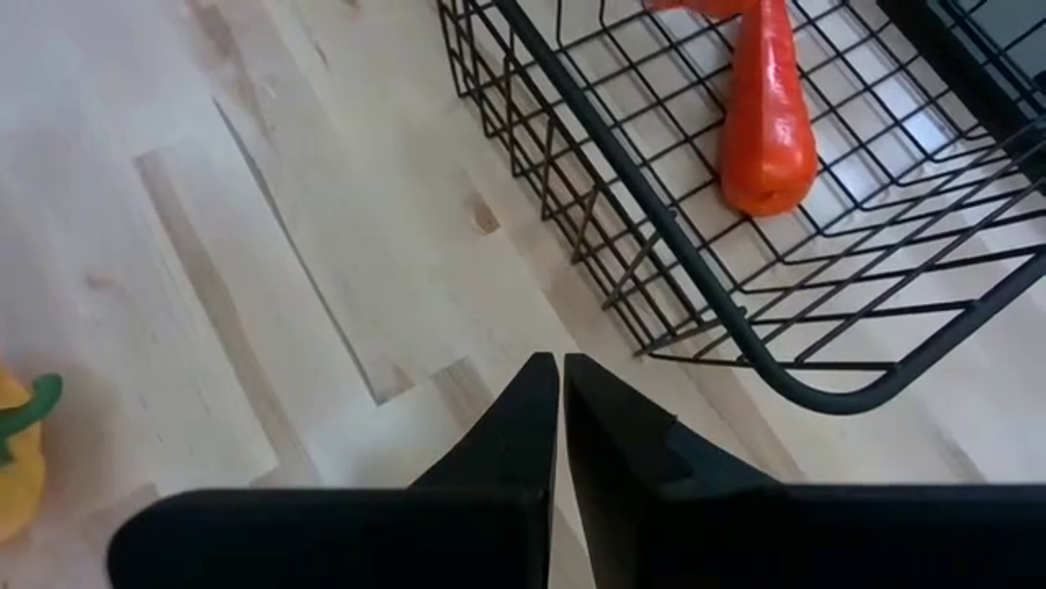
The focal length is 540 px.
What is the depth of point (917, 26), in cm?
30.5
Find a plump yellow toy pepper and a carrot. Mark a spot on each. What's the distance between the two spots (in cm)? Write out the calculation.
Plump yellow toy pepper: at (26, 408), depth ≈ 18.2 cm
Carrot: at (768, 149), depth ≈ 23.6 cm
Difference across the image ≈ 29.8 cm
Depth difference = 23.6 − 18.2 = 5.4 cm
Straight-line distance = √(difference across the image² + depth difference²) = √(29.8² + 5.4²) = 30.3 cm
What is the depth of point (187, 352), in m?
0.223
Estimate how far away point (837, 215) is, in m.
0.275
